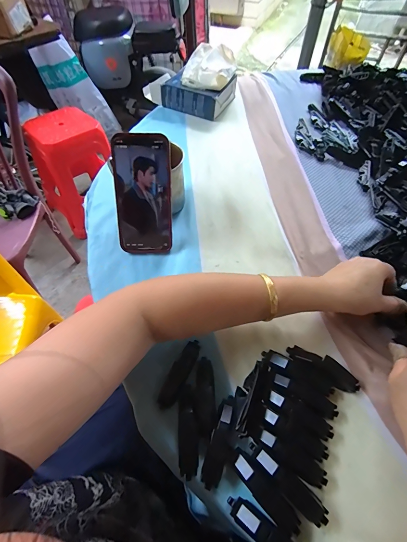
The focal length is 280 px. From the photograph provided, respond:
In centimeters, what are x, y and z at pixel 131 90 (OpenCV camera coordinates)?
(-54.3, -136.5, 212.9)

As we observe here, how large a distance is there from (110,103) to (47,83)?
17.21 inches

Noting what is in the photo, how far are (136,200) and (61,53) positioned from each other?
1747 millimetres

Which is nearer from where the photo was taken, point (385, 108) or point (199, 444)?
point (199, 444)

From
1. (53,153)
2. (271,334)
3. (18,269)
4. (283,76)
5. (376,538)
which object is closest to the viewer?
(376,538)

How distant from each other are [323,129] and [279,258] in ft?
1.333

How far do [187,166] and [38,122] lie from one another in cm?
128.1

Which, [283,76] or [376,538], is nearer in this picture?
[376,538]

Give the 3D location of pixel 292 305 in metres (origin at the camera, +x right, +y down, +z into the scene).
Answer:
(0.095, 0.037, 0.303)

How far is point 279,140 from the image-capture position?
1.962 feet

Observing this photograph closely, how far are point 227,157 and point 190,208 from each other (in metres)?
0.167

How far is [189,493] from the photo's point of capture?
40.4 centimetres

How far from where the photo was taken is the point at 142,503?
0.336 metres

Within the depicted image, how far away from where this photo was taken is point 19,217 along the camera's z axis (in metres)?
1.064

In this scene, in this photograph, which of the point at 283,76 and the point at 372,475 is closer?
the point at 372,475

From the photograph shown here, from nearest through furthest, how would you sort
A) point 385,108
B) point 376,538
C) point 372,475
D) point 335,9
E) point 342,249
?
point 376,538 < point 372,475 < point 342,249 < point 385,108 < point 335,9

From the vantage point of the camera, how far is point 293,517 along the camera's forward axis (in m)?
0.246

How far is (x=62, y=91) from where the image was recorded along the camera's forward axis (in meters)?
1.870

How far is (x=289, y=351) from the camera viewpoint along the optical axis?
1.092ft

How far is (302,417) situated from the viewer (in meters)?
0.284

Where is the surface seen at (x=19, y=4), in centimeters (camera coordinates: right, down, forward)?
(-81.7, -118.3, 124.8)

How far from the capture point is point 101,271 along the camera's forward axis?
1.344ft

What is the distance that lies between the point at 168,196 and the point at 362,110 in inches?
23.07
